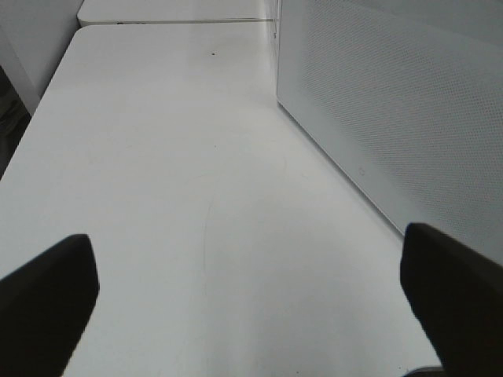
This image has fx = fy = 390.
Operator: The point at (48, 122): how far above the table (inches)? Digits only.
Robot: 0.0
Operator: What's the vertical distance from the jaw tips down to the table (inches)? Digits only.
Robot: 9.7
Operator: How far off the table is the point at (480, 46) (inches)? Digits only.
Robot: 8.5
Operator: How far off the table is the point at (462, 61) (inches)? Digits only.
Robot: 7.9
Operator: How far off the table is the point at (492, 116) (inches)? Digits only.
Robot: 7.1
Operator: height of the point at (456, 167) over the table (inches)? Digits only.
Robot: 5.0
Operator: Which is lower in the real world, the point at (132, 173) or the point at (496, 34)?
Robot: point at (132, 173)
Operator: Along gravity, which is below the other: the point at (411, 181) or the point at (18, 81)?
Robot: point at (18, 81)
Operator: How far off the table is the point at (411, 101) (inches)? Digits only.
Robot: 5.9
